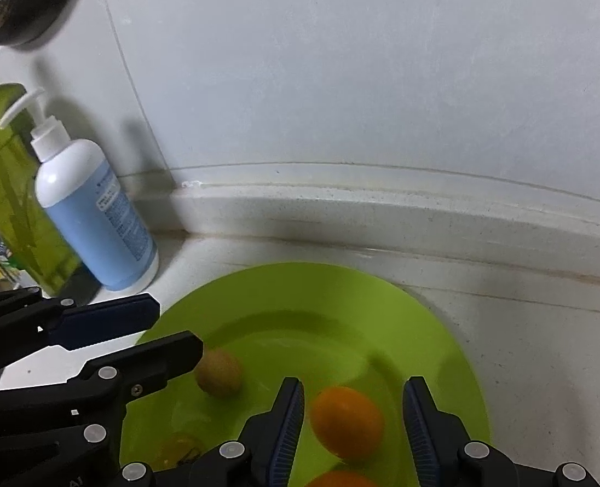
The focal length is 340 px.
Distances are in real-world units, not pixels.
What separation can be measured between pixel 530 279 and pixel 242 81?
0.236 m

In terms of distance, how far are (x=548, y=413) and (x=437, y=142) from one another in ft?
0.568

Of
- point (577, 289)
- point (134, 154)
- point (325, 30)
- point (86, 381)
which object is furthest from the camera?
point (134, 154)

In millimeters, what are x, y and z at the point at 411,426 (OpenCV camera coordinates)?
(34, 56, 89)

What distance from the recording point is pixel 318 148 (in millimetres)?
218

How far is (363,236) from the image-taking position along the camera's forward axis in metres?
0.239

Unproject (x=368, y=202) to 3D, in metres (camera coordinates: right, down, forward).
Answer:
(0.044, -0.027, 0.218)

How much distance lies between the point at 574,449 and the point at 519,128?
0.187m

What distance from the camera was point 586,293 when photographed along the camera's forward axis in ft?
0.581

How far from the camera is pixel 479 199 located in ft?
0.633

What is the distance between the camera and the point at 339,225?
24.0cm

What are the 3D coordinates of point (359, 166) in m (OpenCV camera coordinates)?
(0.038, -0.052, 0.218)

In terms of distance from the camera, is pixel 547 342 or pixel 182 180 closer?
pixel 547 342

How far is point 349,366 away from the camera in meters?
0.177

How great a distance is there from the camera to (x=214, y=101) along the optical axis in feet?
0.703

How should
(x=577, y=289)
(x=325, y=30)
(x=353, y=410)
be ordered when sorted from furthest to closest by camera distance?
(x=577, y=289) → (x=325, y=30) → (x=353, y=410)

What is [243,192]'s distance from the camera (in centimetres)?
25.2

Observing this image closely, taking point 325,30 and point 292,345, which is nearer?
point 325,30

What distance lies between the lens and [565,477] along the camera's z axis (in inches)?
1.76

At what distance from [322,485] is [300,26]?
0.224 metres

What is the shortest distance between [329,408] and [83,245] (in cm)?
20.8

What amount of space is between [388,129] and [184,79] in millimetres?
142

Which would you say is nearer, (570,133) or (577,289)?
(570,133)
